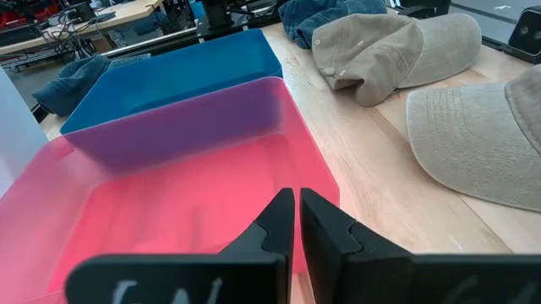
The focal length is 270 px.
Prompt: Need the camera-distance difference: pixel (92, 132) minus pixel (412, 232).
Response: Pixel (92, 132) sits 7.4 centimetres further back.

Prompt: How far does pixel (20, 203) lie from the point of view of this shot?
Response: Around 23.4 centimetres.

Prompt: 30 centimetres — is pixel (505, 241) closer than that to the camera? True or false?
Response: True.

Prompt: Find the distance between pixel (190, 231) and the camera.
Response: Depth: 24.3 centimetres.

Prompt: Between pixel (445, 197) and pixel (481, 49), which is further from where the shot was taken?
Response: That would be pixel (481, 49).

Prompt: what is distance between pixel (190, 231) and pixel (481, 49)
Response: The distance is about 45.1 centimetres.

